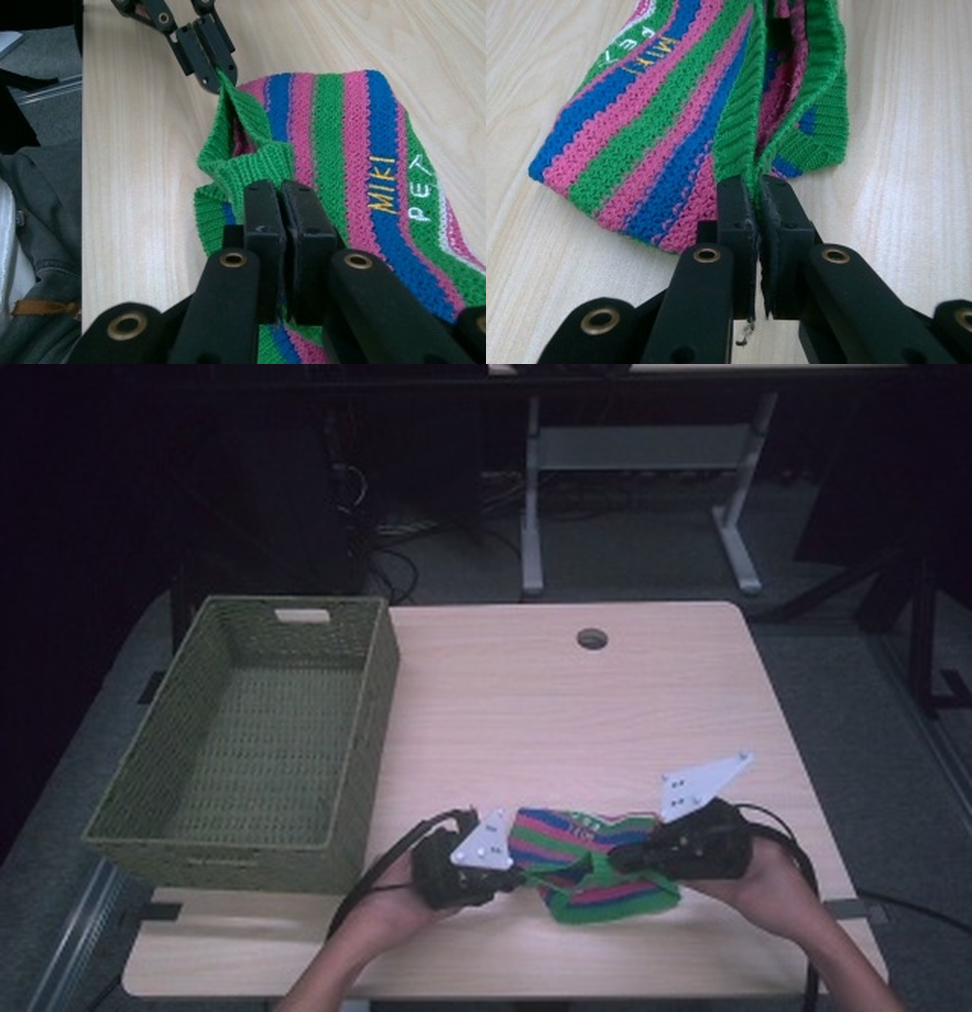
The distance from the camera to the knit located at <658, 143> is 15cm.
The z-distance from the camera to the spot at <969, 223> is 14cm.
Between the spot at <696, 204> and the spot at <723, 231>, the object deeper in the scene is the spot at <696, 204>.
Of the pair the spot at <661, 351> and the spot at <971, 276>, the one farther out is the spot at <971, 276>.
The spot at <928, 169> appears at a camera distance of 15cm.
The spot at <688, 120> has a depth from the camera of 15cm.
